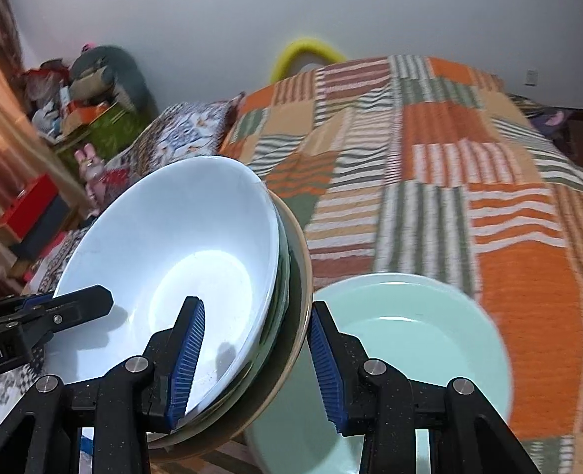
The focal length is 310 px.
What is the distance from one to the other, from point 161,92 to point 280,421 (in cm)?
181.5

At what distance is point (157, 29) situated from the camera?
48.76 inches

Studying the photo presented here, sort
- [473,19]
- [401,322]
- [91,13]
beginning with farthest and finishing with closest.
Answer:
[91,13]
[473,19]
[401,322]

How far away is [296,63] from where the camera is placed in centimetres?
136.0

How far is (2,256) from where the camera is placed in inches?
40.78

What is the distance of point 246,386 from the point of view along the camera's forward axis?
98mm

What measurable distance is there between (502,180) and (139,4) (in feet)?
5.74

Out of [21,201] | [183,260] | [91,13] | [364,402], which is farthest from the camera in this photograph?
[91,13]

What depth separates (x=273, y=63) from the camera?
1382 mm

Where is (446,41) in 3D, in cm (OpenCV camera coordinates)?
(80.7, -95.1, 115.4)

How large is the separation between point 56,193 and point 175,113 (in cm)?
54.8

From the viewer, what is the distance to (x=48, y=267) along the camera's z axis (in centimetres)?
66.3

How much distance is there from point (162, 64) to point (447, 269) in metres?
1.73

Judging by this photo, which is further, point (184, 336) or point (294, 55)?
point (294, 55)

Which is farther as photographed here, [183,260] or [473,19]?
[473,19]

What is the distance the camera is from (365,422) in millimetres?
66

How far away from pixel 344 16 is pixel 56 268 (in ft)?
5.04

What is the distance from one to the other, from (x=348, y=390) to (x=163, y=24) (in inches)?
69.23

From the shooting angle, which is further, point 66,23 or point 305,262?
point 66,23

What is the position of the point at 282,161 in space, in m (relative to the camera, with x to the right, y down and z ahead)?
(-0.014, -0.128, 0.512)

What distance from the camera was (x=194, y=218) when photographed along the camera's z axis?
0.17 m

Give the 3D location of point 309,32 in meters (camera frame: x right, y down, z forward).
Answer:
(0.117, -0.981, 1.244)

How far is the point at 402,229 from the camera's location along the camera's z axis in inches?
12.12
